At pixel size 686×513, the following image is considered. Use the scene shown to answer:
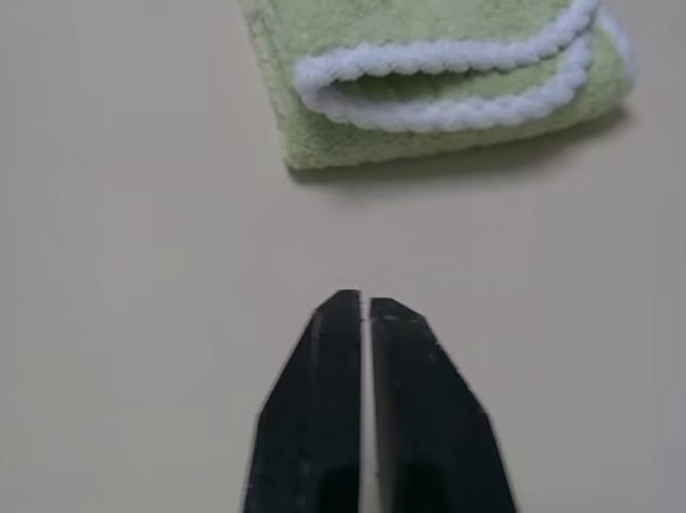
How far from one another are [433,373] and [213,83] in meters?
0.16

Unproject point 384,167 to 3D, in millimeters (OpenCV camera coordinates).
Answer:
(14, -29, 204)

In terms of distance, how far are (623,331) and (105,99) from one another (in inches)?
7.17

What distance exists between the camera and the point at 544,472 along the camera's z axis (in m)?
0.16

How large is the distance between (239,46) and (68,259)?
10.4 cm

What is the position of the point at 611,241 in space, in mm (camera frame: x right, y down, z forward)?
(84, -5, 198)

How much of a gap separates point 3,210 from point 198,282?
6.6cm

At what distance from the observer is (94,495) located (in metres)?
0.14

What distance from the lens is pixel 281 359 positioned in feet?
0.54

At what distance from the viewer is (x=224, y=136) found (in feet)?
0.67

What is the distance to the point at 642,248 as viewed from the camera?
198 mm

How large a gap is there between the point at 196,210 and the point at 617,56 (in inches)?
6.06

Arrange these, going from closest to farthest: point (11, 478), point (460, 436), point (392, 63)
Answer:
point (460, 436) < point (11, 478) < point (392, 63)

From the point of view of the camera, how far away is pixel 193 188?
19.1cm

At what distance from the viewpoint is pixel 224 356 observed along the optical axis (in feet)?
0.54

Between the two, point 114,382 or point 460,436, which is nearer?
point 460,436

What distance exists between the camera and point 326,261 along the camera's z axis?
183 millimetres

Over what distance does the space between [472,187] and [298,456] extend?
14.1 cm

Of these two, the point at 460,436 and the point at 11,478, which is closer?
the point at 460,436

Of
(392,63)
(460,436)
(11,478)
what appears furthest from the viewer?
(392,63)

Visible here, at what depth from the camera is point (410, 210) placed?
19.6 cm

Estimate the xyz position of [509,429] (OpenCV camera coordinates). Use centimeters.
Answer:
(4.4, 4.5, 16.3)
